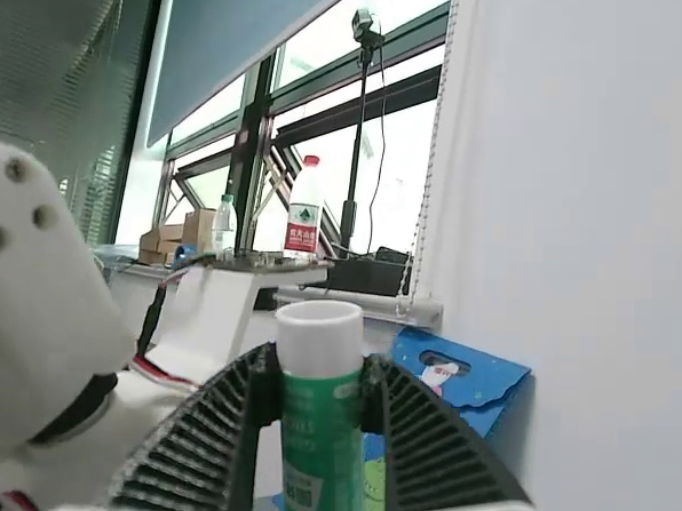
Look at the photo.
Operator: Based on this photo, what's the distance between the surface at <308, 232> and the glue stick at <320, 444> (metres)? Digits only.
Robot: 0.94
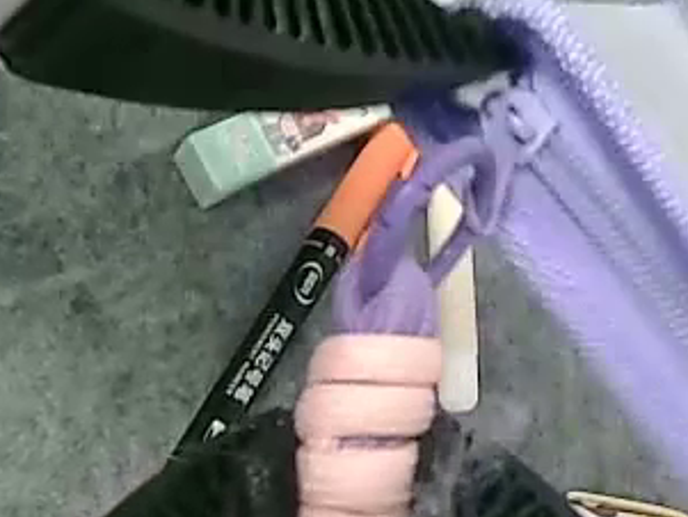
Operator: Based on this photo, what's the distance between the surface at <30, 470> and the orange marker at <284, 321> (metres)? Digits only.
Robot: 0.07
